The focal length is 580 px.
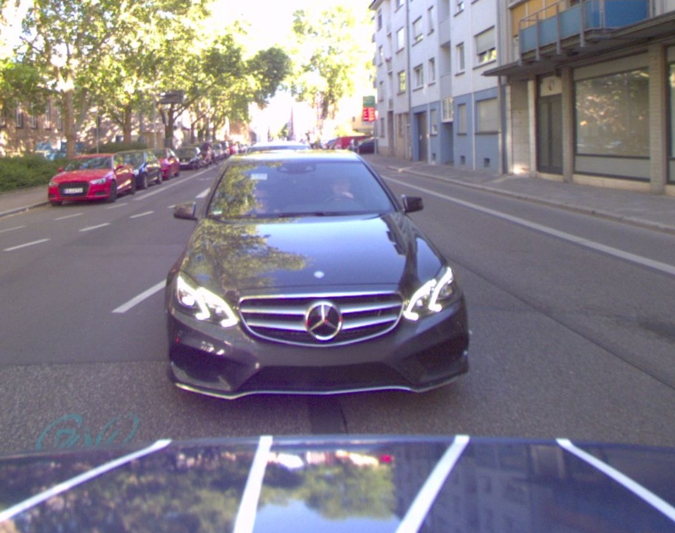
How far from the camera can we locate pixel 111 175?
619 inches

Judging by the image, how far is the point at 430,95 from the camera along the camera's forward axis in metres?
31.6

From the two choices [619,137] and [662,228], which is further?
[619,137]

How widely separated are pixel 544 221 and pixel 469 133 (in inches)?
579

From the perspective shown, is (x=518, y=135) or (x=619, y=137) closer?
(x=619, y=137)

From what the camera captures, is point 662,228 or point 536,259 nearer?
point 536,259

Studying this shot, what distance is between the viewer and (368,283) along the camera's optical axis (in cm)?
355

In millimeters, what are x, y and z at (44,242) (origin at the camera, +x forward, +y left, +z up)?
(10279, 5467, 430)

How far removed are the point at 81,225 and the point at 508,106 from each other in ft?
51.9

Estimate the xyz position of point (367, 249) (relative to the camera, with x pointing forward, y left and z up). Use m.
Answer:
(4.06, -0.18, 0.14)

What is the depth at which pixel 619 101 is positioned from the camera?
17.3 metres

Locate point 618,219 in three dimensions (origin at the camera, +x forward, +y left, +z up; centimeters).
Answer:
(1178, -522, 99)

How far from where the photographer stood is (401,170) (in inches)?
1159

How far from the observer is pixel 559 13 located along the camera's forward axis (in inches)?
680

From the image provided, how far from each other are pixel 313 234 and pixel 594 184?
47.1 ft

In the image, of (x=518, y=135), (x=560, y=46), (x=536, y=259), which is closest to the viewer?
(x=536, y=259)

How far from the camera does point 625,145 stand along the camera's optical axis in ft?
57.7

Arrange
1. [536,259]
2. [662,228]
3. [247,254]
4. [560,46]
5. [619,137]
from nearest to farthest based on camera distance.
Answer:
[247,254] < [536,259] < [662,228] < [560,46] < [619,137]

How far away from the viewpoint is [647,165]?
1436 centimetres

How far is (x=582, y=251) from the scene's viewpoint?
30.1 feet

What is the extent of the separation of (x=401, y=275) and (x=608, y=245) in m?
7.09

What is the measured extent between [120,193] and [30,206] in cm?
252

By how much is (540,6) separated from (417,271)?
17917 mm
